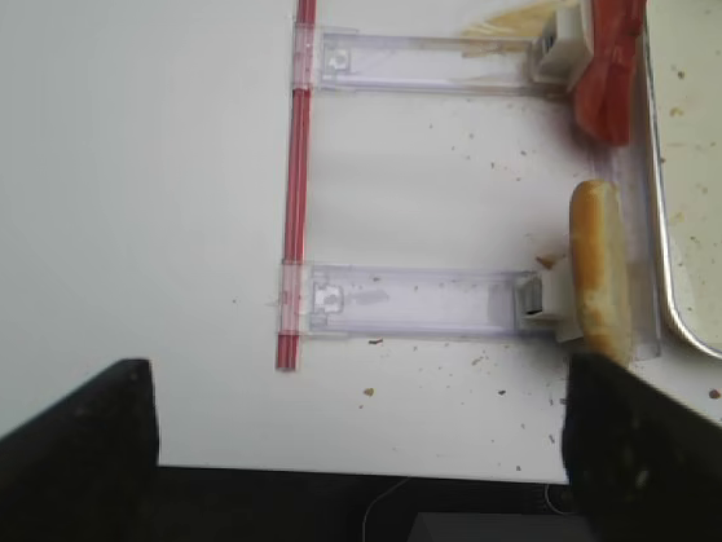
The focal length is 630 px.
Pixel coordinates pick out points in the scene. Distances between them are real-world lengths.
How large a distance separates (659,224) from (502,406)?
119mm

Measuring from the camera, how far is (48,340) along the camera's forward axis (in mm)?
321

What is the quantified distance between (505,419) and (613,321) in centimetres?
9.0

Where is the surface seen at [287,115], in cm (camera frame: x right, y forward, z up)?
(-4.0, 34.9, 8.6)

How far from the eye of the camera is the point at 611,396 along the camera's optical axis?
10.1 cm

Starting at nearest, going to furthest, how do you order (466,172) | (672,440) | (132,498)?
(672,440) → (132,498) → (466,172)

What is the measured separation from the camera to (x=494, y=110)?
1.158ft

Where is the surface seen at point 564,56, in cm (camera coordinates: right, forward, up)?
(10.5, 32.6, 11.1)

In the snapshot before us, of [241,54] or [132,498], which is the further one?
[241,54]

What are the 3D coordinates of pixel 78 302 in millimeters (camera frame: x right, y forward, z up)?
(-144, 325, -16)

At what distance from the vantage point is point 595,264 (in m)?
0.255

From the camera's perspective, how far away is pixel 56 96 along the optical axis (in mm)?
348

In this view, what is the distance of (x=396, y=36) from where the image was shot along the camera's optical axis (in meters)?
0.361

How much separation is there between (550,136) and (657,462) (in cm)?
28.7

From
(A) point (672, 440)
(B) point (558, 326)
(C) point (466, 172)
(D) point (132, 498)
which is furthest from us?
(C) point (466, 172)

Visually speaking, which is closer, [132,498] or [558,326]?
[132,498]

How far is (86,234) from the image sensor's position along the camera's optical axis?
1.089 feet

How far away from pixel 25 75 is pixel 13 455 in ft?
1.083

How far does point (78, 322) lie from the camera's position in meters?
0.323

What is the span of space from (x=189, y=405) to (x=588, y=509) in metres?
0.240

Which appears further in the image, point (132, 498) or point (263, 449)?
point (263, 449)

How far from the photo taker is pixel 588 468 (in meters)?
0.111

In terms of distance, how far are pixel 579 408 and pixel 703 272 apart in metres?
0.262
